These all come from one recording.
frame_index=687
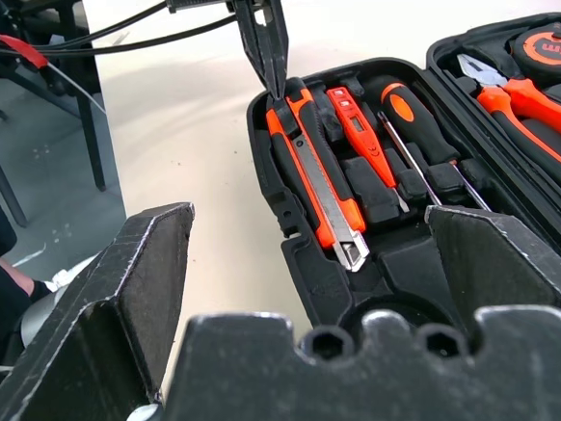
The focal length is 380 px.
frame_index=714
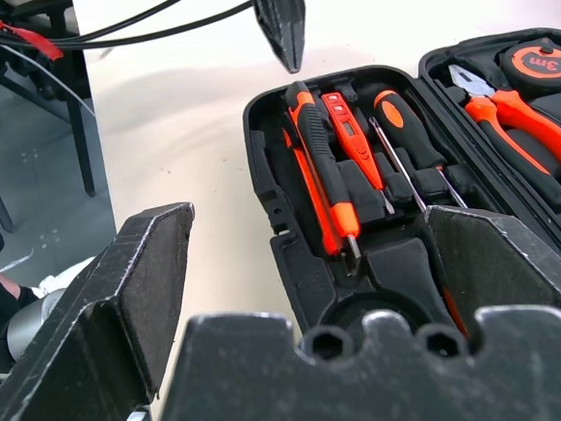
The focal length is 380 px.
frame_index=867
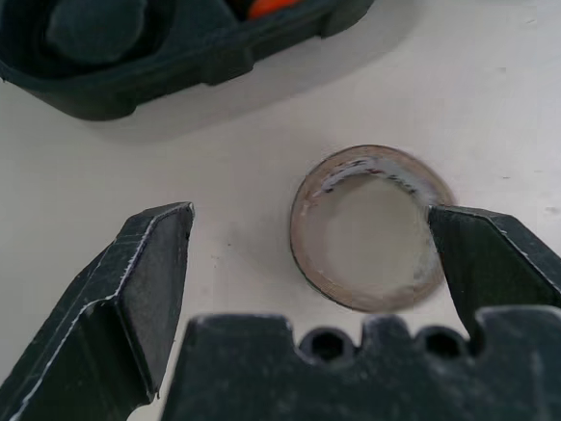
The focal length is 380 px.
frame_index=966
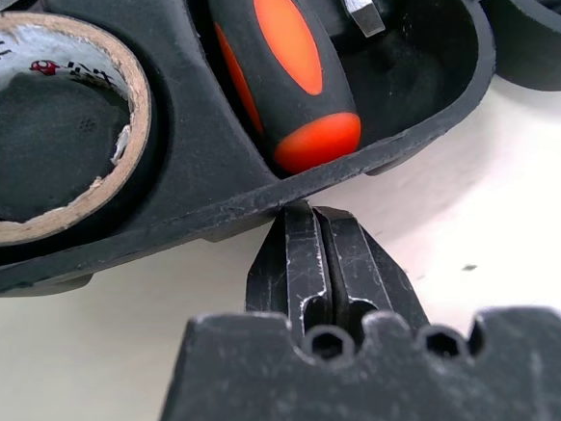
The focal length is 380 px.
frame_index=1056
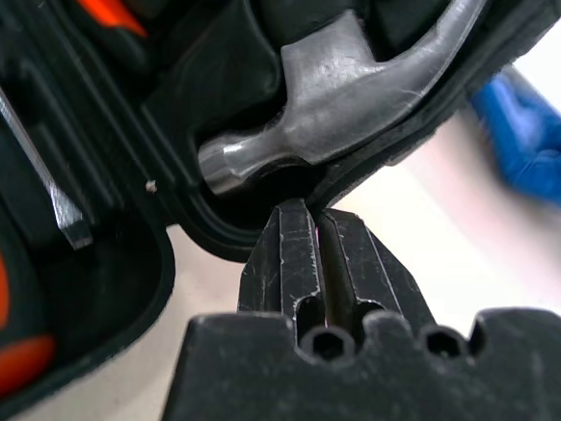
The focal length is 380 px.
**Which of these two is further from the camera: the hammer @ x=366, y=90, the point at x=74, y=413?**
point at x=74, y=413

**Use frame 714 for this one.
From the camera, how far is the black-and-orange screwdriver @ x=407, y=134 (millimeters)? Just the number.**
268

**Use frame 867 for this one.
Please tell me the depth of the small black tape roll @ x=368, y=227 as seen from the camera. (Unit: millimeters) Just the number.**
125

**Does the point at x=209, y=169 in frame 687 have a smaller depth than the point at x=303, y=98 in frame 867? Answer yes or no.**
no

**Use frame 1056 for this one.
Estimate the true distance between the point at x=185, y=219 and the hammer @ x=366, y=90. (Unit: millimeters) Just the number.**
70

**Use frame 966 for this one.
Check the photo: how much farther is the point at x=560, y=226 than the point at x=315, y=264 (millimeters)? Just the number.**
41

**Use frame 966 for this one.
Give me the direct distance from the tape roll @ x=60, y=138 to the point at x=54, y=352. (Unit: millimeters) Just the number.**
60

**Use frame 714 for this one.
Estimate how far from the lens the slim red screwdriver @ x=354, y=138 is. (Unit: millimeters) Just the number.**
271

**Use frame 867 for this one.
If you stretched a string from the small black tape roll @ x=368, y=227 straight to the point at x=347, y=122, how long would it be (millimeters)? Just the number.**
40

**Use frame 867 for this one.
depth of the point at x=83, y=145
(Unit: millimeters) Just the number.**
139

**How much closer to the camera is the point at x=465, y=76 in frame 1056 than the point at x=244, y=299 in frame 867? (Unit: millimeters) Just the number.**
35

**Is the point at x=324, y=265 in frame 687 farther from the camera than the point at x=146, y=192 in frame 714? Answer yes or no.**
no

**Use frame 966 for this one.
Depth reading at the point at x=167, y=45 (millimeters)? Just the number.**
90

